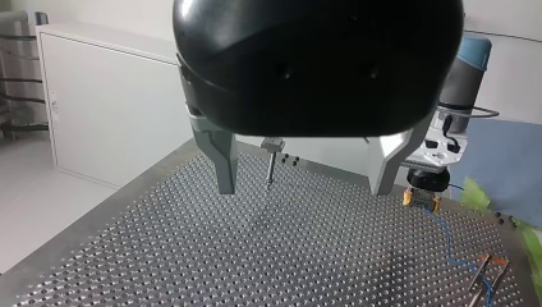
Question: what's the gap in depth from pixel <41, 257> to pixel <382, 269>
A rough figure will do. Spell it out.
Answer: ten centimetres

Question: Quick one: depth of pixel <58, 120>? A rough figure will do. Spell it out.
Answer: one hundred eighty-four centimetres

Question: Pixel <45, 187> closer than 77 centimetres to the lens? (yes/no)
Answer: no

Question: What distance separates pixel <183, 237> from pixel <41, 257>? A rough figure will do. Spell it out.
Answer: twenty-one centimetres

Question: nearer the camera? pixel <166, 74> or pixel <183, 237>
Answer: pixel <183, 237>

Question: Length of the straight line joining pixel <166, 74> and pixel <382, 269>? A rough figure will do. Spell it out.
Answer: one hundred twenty centimetres

